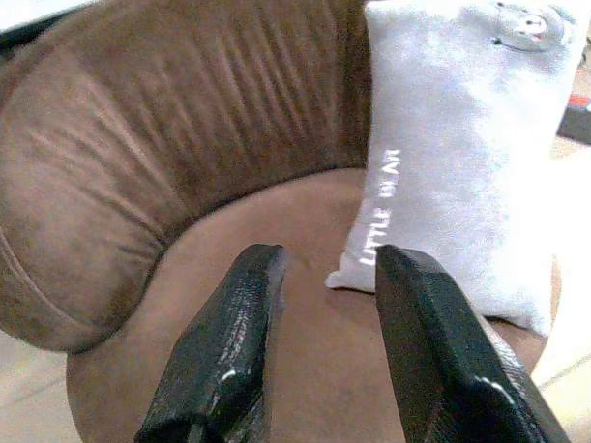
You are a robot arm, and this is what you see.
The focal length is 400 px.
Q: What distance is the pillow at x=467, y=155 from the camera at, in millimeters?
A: 441 millimeters.
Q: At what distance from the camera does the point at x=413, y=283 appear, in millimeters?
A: 76 millimeters.
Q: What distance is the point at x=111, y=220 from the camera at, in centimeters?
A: 59.6 centimeters.
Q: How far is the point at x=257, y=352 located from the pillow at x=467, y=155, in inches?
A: 17.3 inches.
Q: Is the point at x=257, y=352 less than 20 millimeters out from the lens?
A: No.
